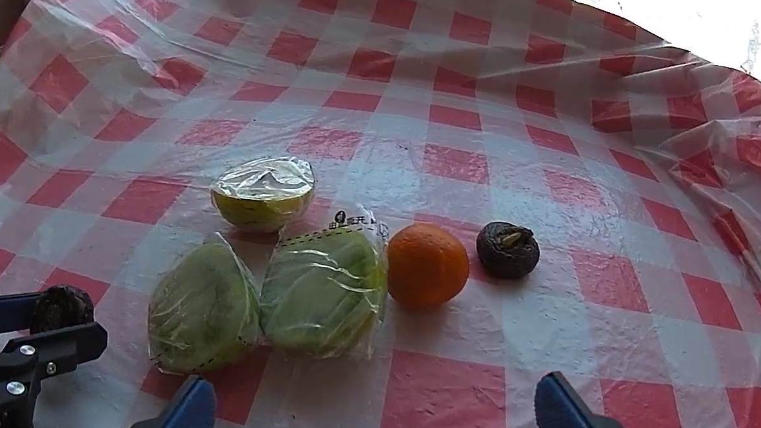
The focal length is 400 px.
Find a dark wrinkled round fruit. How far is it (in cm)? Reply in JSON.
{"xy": [508, 250], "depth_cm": 22.3}
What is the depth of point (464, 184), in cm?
30.5
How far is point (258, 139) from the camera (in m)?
0.332
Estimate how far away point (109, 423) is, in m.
0.144
